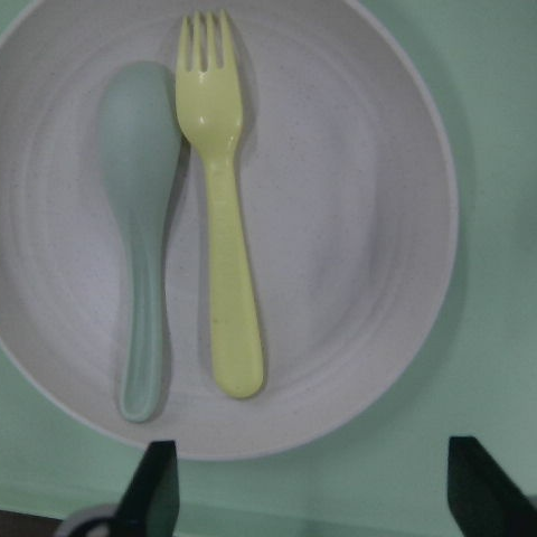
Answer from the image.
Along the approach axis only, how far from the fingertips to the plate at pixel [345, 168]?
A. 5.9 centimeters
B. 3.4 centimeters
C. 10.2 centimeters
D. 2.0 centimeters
A.

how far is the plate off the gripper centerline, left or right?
Right: 1.7 centimeters.

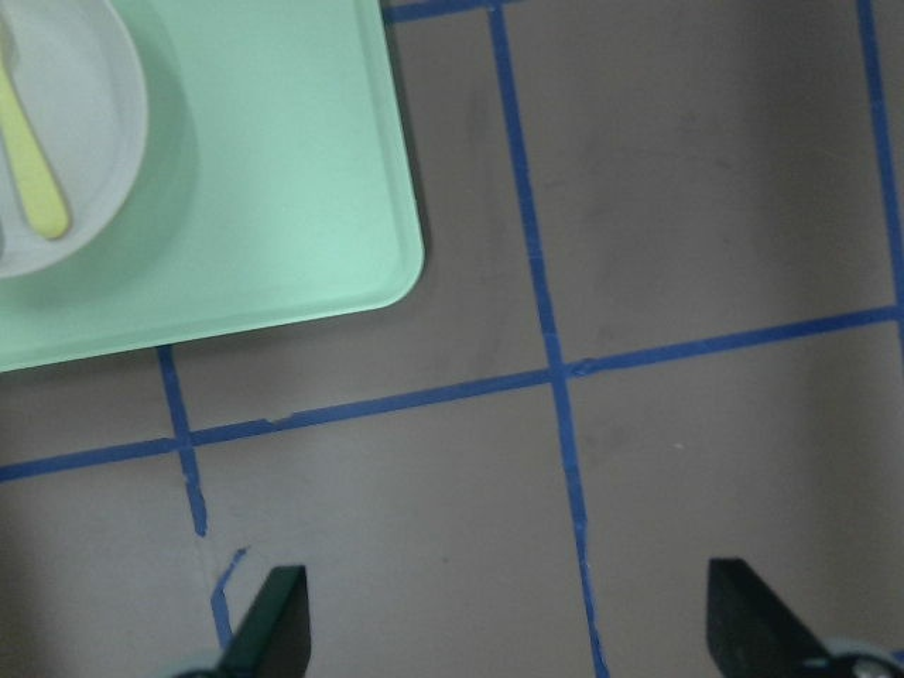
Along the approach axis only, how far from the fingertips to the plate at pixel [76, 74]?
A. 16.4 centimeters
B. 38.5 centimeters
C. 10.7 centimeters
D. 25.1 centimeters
D.

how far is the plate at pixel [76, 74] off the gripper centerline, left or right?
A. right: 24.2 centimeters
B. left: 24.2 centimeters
B.

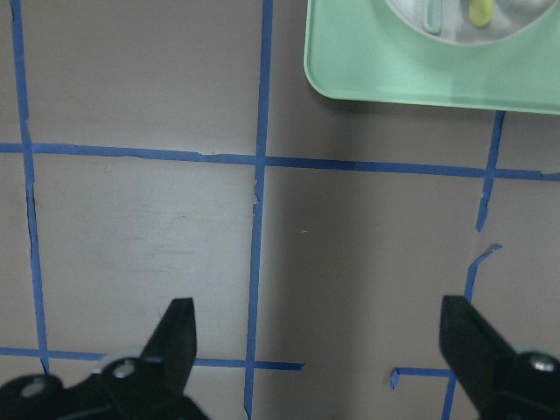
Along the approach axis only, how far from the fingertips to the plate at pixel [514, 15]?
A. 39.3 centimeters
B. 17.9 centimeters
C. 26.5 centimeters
C.

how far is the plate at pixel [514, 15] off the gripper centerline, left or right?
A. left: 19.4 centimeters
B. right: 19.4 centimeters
B.

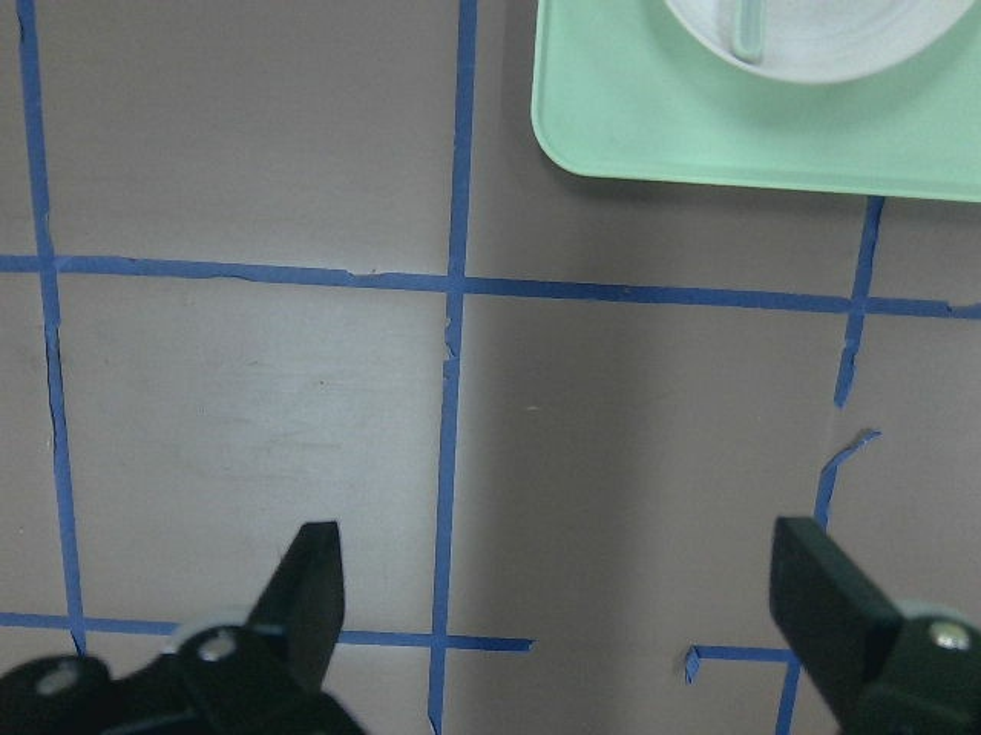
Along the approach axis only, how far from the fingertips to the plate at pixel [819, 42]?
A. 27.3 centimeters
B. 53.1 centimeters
A.

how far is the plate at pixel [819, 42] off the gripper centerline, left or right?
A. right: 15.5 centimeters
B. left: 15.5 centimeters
A.

